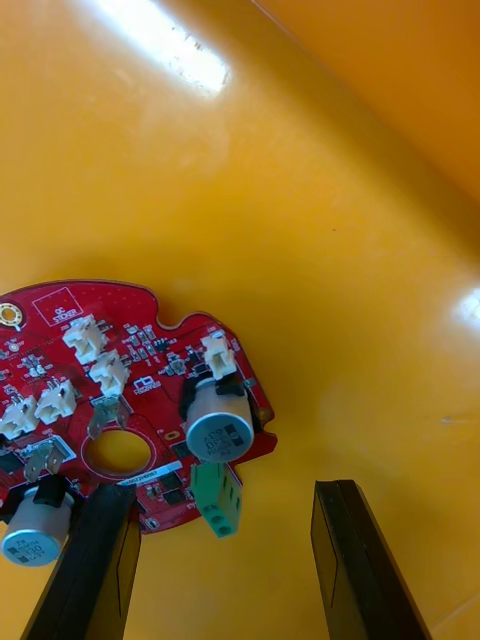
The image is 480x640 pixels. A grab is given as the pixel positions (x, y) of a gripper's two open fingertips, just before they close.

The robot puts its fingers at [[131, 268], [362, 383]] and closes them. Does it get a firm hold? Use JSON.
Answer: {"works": false, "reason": "slips"}

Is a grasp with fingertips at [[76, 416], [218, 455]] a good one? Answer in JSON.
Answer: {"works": false, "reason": "slips"}

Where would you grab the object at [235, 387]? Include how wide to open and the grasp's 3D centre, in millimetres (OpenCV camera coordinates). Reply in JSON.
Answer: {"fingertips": [[147, 362], [287, 411]], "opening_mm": 40, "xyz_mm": [-2, 20, 101]}

